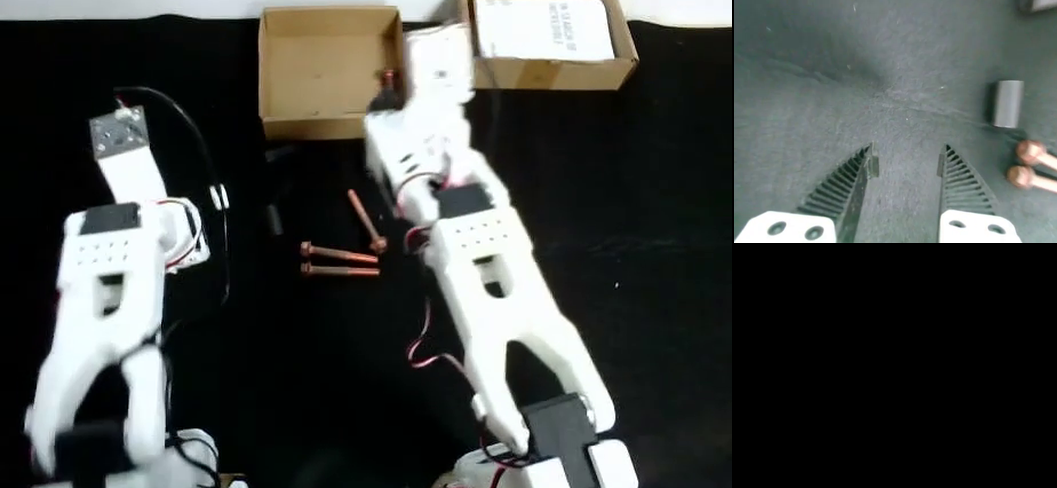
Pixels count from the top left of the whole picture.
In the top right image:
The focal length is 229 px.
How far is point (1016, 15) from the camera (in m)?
0.167
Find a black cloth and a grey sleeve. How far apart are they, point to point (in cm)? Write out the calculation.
Black cloth: at (810, 76), depth ≈ 16.4 cm
Grey sleeve: at (1007, 104), depth ≈ 16.0 cm
Difference across the image ≈ 14.0 cm
Depth difference = 16.4 − 16.0 = 0.4 cm
Total distance = √(difference across the image² + depth difference²) = √(14.0² + 0.4²) = 14.0 cm
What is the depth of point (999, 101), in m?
0.166
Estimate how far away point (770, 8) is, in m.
0.159
